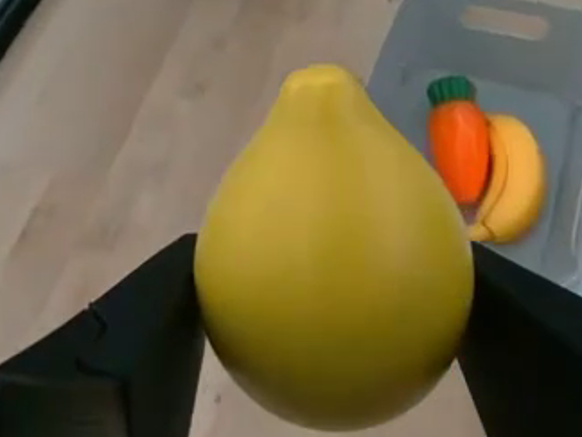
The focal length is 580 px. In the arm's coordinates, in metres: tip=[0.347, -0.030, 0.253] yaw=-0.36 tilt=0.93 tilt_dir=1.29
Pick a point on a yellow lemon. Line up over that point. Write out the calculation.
Yellow lemon: pixel (333, 252)
Spot straight below the gripper: (336, 268)
Offset right in the image ≈ 0.000 m
Offset up in the image ≈ -0.013 m (measured in the arm's xy plane; from this camera angle, the point appears above the landing spot)
Image right, in the arm's axes = (cos(yaw), sin(yaw)) = (cos(-0.36), sin(-0.36)) = (0.936, -0.352)
Image up, in the arm's axes = (-sin(yaw), cos(yaw)) = (0.352, 0.936)
Move = offset right × image right + offset up × image up = 0.000 × (0.936, -0.352) + (-0.013) × (0.352, 0.936) = (-0.005, -0.012) m
Goal = tip + move = (0.347, -0.030) + (-0.005, -0.012) = (0.342, -0.042) m
Distance to move = √((-0.005)² + (-0.012)²) = 0.013 m
Lined up before the move (within 0.02 m)? 0.013 < 0.02, so yes
